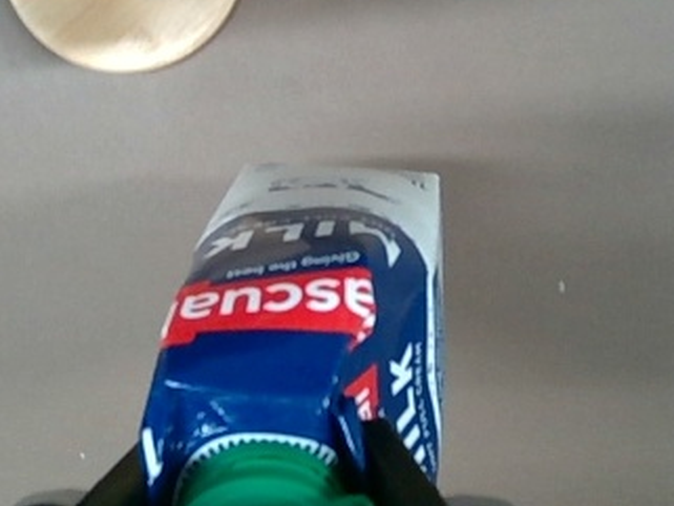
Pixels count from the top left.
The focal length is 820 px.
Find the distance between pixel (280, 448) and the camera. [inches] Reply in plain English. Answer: The estimated depth of pixel (280, 448) from the camera is 5.3 inches.
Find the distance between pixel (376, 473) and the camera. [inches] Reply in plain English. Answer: The estimated depth of pixel (376, 473) from the camera is 5.5 inches.
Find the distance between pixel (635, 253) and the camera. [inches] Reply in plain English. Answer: The estimated depth of pixel (635, 253) from the camera is 16.7 inches.
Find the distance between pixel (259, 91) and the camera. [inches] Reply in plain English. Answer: The estimated depth of pixel (259, 91) from the camera is 16.3 inches.
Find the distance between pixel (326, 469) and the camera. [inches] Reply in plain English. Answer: The estimated depth of pixel (326, 469) from the camera is 5.3 inches.
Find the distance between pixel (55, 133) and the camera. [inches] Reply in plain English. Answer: The estimated depth of pixel (55, 133) from the camera is 16.6 inches.
